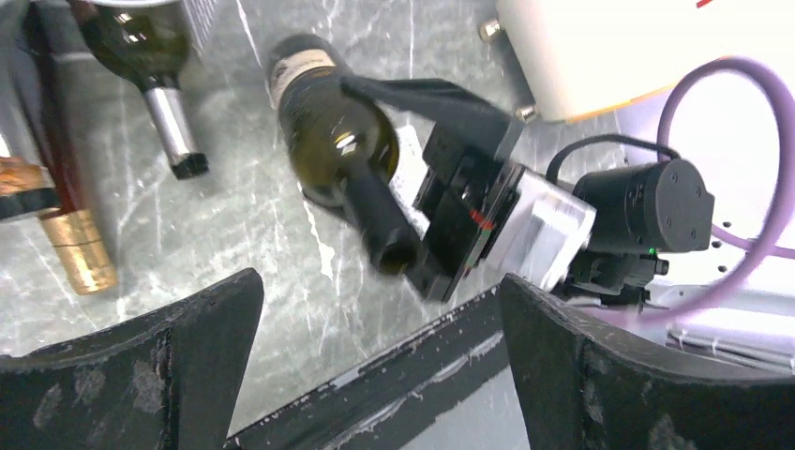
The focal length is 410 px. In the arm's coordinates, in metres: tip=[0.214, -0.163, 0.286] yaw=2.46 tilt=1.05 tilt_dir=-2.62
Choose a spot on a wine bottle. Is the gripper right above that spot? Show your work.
Wine bottle: pixel (70, 229)
Spot straight below the gripper: (233, 256)
Offset right in the image ≈ -0.120 m
Offset up in the image ≈ 0.021 m
Image right, in the arm's axes = (cos(yaw), sin(yaw)) = (cos(2.46), sin(2.46)) = (-0.777, 0.630)
Image up, in the arm's axes = (-sin(yaw), cos(yaw)) = (-0.630, -0.777)
Move = offset right × image right + offset up × image up = -0.120 × (-0.777, 0.630) + 0.021 × (-0.630, -0.777) = (0.080, -0.092) m
Goal = tip + move = (0.214, -0.163) + (0.080, -0.092) = (0.294, -0.255) m
Length of the move = √(0.080² + (-0.092)²) = 0.122 m
Lined up (within 0.02 m)? 0.122 ≥ 0.02, so no
